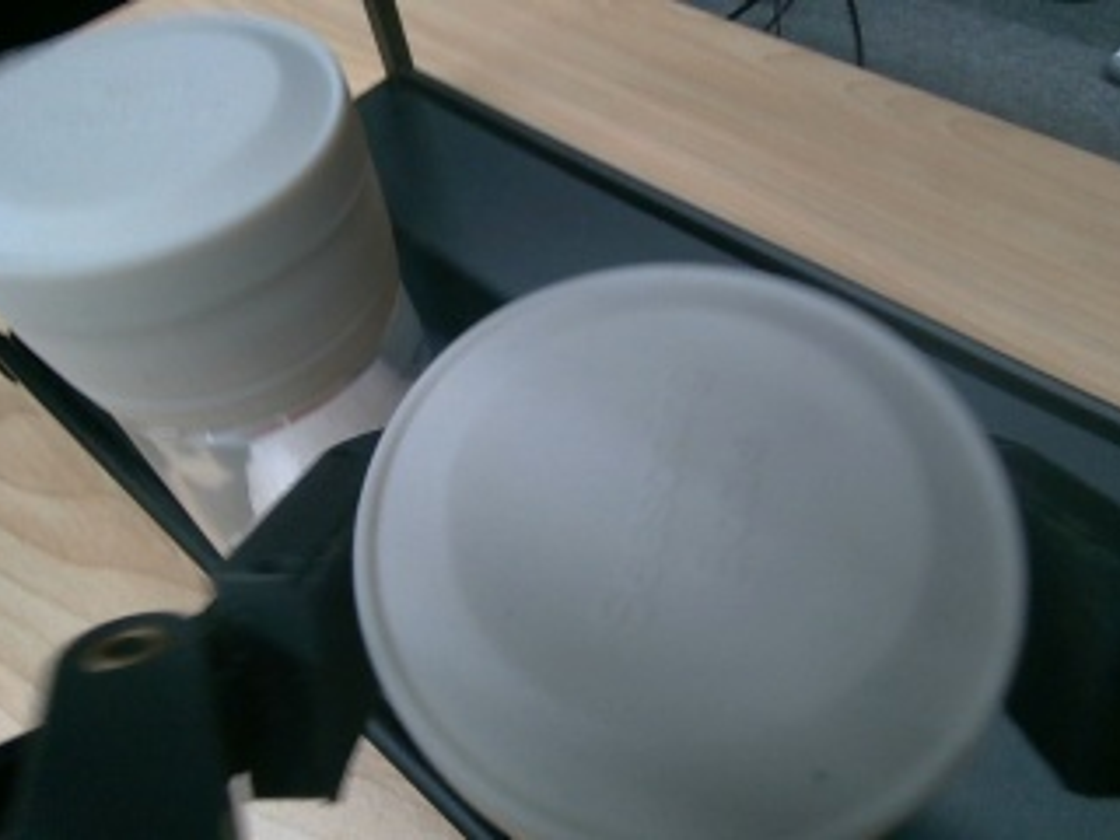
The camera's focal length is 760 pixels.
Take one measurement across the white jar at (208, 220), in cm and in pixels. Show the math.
Real span ~ 5.6 cm
Endpoints: (57, 367), (347, 88)
Apparent span = sqrt((347 - 57)**2 + (367 - 88)**2) = 402 px
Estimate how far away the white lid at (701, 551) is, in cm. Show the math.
Real span ~ 5.9 cm
Endpoints: (358, 548), (1019, 555)
Apparent span = sqrt((1019 - 358)**2 + (555 - 548)**2) = 661 px
Depth = focal length * real span / apparent span = 760 * 5.9 / 661 = 6.8 cm
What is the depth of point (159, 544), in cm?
23.9
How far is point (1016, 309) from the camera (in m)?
0.27
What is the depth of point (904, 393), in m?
0.07
